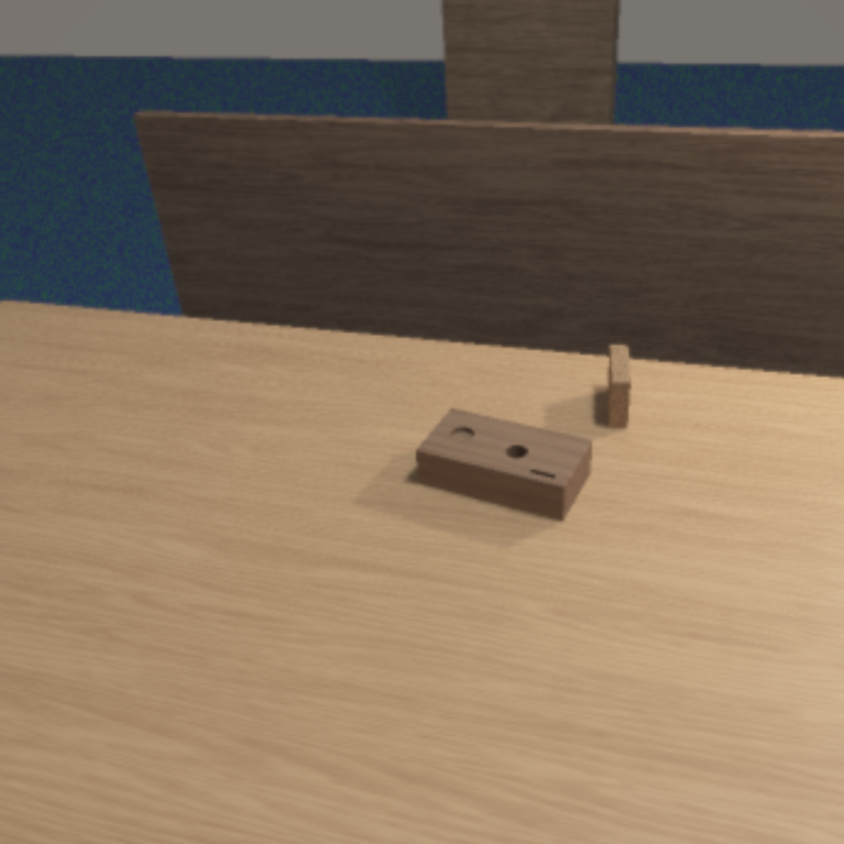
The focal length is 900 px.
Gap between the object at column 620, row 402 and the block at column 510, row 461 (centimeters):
6.0 centimeters
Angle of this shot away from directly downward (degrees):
56°
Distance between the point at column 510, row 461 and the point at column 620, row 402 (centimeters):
11.8 centimeters
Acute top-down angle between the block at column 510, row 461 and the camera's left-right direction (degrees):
28°
